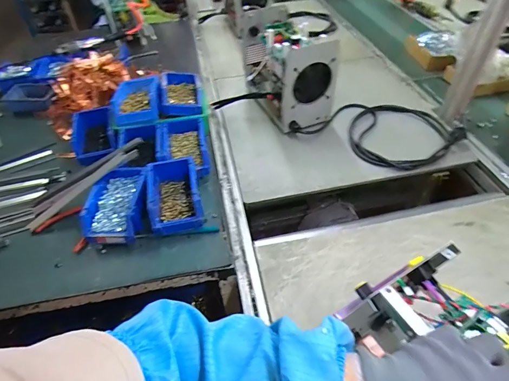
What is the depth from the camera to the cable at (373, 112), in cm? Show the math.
Opposite edges: (293, 121), (447, 152)
Physical size across the line of sight ≈ 43.3 cm
Size in pixels = √((447 − 293)² + (152 − 121)²) = 157 px
Focal length ≈ 330 px
Depth = focal length × physical size ÷ size in pixels = 330 × 43.3 ÷ 157 = 91.0 cm
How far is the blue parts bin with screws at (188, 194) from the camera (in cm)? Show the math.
Opposite edges: (175, 159), (175, 233)
Physical size across the line of sight ≈ 15.8 cm
Size in pixels = 233 − 159 = 74 px
Depth = focal length × physical size ÷ size in pixels = 330 × 15.8 ÷ 74 = 70.5 cm
